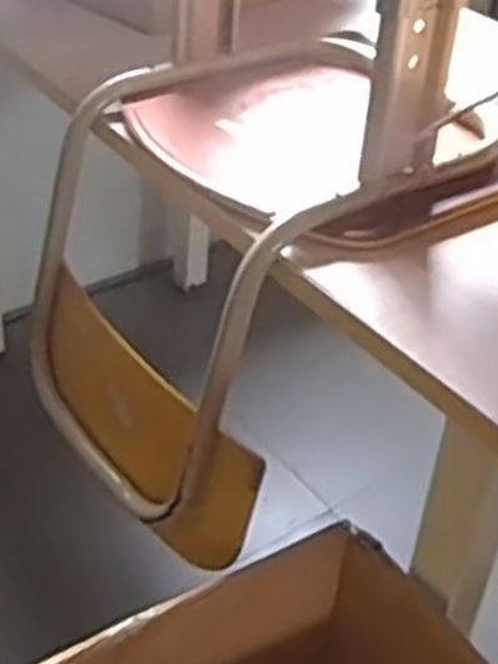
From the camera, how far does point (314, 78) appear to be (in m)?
1.025

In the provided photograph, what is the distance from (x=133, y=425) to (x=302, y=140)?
1.076 feet

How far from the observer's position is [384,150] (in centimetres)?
80.0

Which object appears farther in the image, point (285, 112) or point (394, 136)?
point (285, 112)

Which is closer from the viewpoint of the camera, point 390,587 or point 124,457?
point 390,587

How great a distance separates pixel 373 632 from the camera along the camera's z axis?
0.894 m

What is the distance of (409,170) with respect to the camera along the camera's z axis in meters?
0.818

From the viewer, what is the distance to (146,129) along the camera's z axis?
0.905 m

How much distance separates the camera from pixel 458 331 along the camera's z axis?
27.85 inches

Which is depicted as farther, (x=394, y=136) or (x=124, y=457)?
(x=124, y=457)

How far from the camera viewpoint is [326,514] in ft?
5.215

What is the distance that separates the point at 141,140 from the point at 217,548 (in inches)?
14.87

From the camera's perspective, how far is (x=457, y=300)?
739 millimetres

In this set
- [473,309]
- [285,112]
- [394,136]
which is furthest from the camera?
[285,112]

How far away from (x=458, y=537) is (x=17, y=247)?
106.3cm

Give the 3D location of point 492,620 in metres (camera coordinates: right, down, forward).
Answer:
(0.397, 0.465, 1.629)

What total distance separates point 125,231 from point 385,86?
1.234 metres

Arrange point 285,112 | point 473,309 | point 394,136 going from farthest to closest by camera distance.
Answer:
point 285,112, point 394,136, point 473,309

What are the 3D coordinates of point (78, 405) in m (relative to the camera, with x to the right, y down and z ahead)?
(-0.176, 0.075, 1.021)

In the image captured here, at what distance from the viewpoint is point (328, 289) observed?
74.7 centimetres

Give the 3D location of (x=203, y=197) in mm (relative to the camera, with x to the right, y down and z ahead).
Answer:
(-38, -116, 830)

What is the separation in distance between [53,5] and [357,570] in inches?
29.59

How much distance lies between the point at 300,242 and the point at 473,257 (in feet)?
0.459
